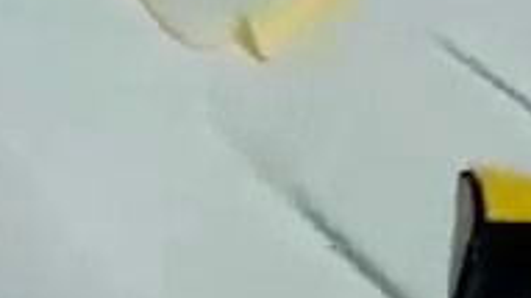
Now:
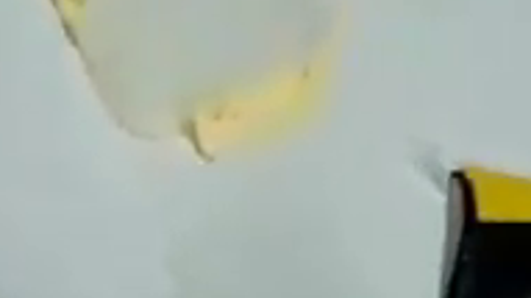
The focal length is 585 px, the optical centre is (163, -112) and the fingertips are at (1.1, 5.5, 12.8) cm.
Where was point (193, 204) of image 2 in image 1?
[253, 97]
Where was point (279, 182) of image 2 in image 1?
[326, 71]
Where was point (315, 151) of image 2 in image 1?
[352, 44]
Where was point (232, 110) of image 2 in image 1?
[276, 18]
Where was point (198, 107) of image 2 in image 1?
[249, 19]
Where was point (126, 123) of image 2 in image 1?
[183, 38]
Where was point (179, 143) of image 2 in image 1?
[234, 49]
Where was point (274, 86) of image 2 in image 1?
out of view
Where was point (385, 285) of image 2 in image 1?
[435, 143]
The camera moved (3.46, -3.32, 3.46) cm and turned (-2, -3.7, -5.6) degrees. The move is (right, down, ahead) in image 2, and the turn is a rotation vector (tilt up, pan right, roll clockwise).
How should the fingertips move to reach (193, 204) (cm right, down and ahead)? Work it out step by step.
In image 1: (253, 97)
Lens distortion: too large to triangulate
Depth by eye ≈ 18.9 cm
Right of the camera ≈ 1.1 cm
Down from the camera ≈ 11.4 cm
From the fingertips = (right, down, depth) - fingertips = (1.1, 11.4, 18.9) - (1.1, 5.5, 12.8) = (0.0, 5.9, 6.1) cm
Between the fingers? no
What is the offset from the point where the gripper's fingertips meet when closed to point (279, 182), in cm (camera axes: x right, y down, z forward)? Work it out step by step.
In image 1: (326, 71)
Lens distortion: too large to triangulate
Depth by eye ≈ 19.6 cm
Right of the camera ≈ 4.3 cm
Down from the camera ≈ 11.0 cm
From the fingertips = (right, down, depth) - fingertips = (4.3, 11.0, 19.6) - (1.1, 5.5, 12.8) = (3.2, 5.5, 6.8) cm
Between the fingers? no
